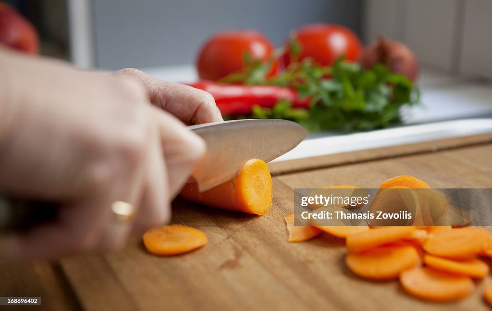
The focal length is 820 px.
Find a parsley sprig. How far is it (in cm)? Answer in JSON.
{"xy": [333, 93], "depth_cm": 70.5}
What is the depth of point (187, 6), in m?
0.923
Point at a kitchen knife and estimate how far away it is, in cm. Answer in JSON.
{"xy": [242, 146], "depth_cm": 50.5}
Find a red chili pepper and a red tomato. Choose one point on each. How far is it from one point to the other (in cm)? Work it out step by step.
Red chili pepper: pixel (248, 96), depth ≈ 73.2 cm
Red tomato: pixel (232, 53), depth ≈ 80.0 cm
Offset in the image plane ≈ 5.0 cm
Depth offset = 80.0 - 73.2 = 6.8 cm
Distance = sqrt(offset in the image plane^2 + depth offset^2) = sqrt(5.0^2 + 6.8^2) = 8.4 cm
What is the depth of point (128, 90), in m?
0.412
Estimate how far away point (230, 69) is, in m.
0.803
